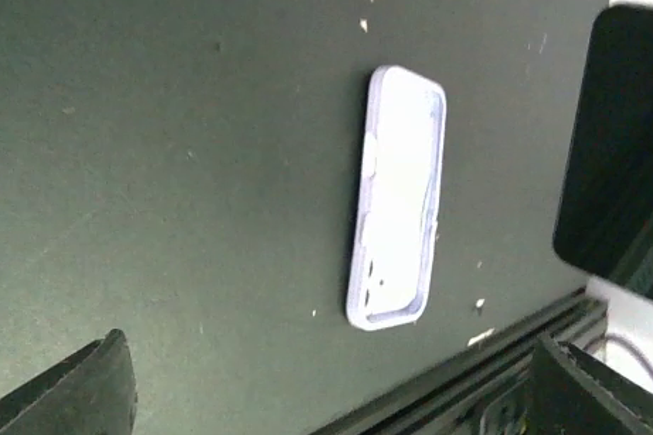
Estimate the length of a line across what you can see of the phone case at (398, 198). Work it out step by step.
Physical span ≈ 15.5 cm
Edge pixels: (385, 327), (411, 72)
Span in pixels = sqrt((411 - 385)^2 + (327 - 72)^2) = 256 px
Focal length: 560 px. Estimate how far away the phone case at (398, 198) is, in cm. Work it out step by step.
Depth = focal length * physical span / span in pixels = 560 * 15.5 / 256 = 33.9 cm
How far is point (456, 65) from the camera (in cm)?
39.7
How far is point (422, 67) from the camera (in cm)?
36.2
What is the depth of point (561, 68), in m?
0.565
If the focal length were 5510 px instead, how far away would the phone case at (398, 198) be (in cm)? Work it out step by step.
Depth = focal length * physical span / span in pixels = 5510 * 15.5 / 256 = 333.6 cm
